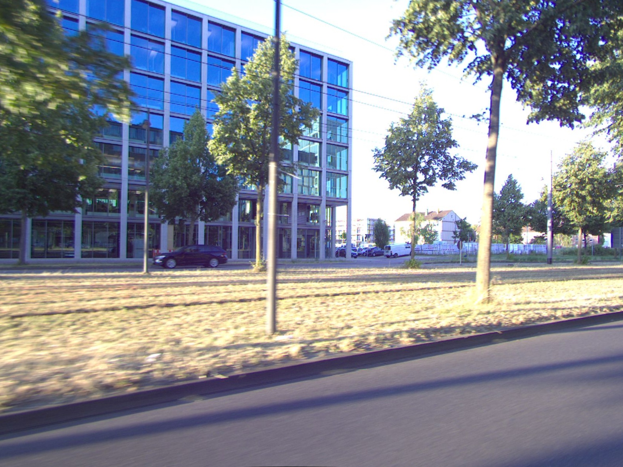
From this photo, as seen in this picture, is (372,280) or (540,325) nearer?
(540,325)

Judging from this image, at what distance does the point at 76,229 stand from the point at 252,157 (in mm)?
24067

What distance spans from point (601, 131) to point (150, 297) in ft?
56.3

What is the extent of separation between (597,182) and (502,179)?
58.7ft

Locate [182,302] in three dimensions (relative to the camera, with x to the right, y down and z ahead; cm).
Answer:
(-274, 140, 796)

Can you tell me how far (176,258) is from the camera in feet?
75.9

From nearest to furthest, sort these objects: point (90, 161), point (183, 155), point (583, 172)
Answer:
point (90, 161), point (183, 155), point (583, 172)

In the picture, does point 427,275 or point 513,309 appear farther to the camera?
point 427,275

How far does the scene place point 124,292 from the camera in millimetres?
8890

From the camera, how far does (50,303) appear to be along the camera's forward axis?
728 centimetres

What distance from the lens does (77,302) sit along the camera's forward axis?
748 cm

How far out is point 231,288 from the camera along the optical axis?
32.5 feet

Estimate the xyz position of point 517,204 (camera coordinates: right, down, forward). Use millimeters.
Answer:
(25155, -3359, 48268)

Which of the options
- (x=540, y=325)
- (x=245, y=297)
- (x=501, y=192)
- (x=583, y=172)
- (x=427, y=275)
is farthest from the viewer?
(x=501, y=192)

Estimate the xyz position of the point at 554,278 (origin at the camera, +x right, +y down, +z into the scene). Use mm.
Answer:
(9390, 1660, 15315)

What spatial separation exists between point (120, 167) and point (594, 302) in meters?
36.7

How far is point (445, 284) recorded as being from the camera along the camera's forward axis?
39.9ft

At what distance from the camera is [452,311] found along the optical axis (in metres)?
7.15

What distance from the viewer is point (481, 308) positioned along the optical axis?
23.9 feet

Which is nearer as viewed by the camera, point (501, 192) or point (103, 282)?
point (103, 282)

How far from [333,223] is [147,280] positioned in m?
42.9

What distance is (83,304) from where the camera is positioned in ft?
24.2

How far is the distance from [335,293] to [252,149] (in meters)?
10.5
